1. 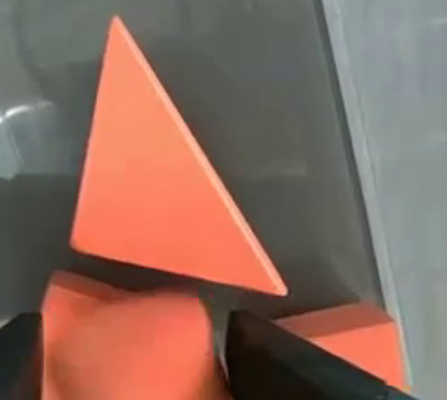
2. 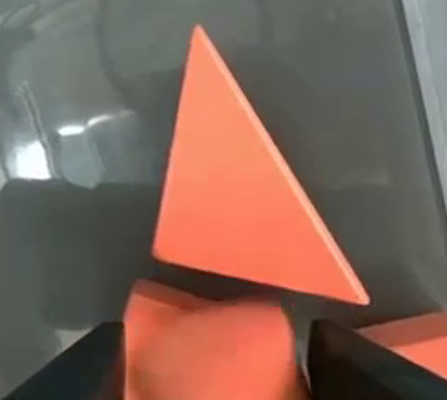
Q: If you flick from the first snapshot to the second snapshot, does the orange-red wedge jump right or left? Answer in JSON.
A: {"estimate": "right"}
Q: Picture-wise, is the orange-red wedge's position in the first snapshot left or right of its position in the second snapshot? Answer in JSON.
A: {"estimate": "left"}
